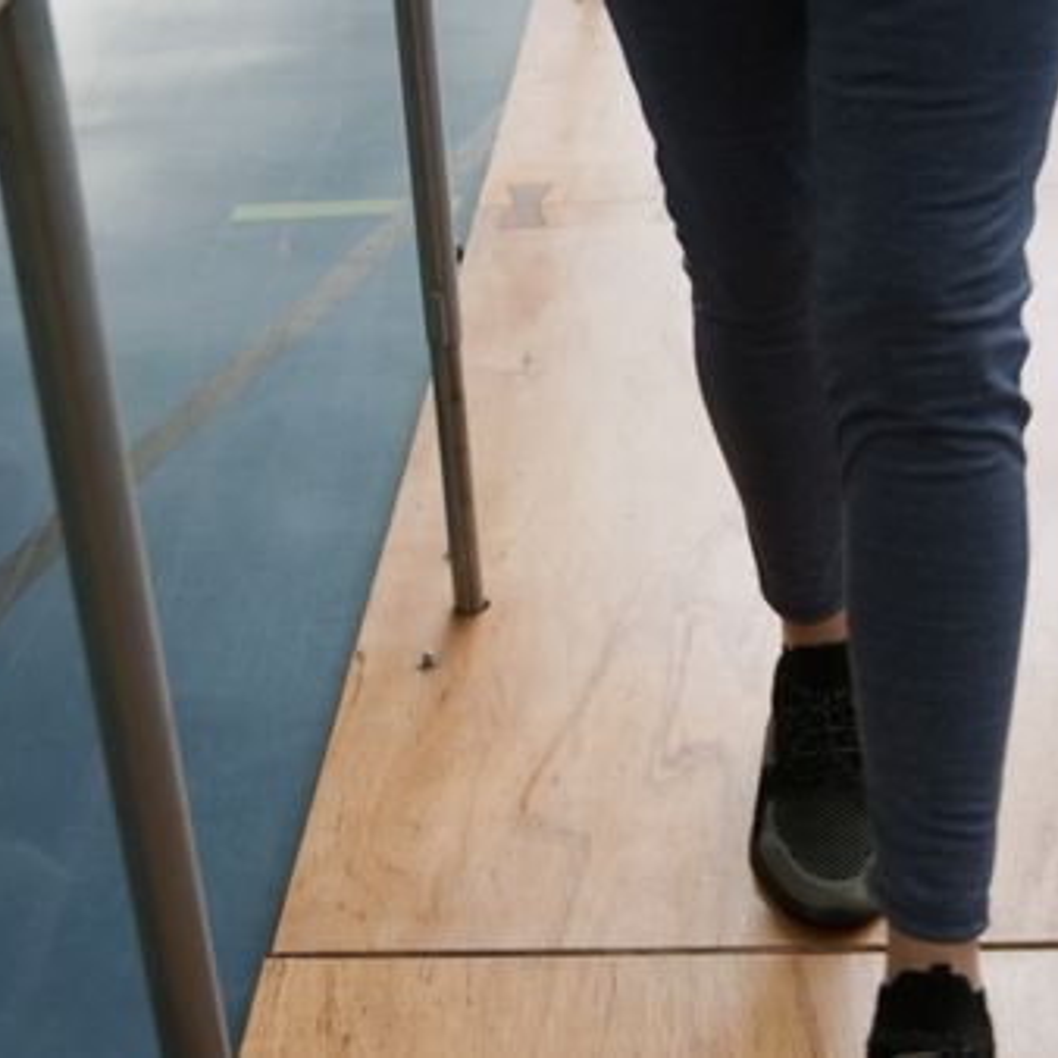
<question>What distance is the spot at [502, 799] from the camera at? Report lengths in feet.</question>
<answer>8.4</answer>
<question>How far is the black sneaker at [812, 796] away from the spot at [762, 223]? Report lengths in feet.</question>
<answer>1.5</answer>
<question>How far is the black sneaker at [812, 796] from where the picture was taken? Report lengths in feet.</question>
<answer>8.0</answer>
